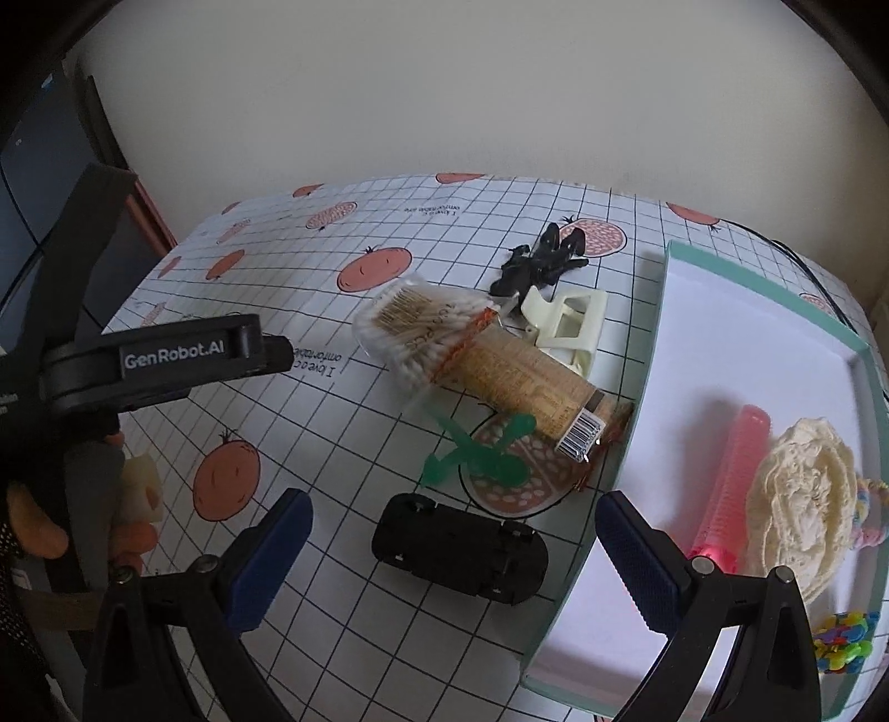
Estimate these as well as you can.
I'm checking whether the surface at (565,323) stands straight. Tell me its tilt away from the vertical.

79°

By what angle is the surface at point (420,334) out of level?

12°

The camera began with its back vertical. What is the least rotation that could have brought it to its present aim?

50°

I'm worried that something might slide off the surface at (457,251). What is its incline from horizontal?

0°

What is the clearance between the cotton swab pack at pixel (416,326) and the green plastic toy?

24 mm

